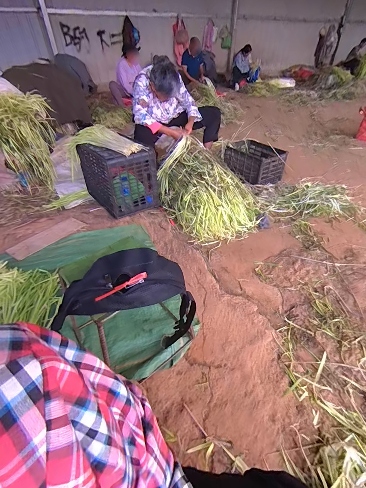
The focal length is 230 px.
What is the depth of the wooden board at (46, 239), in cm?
115.1
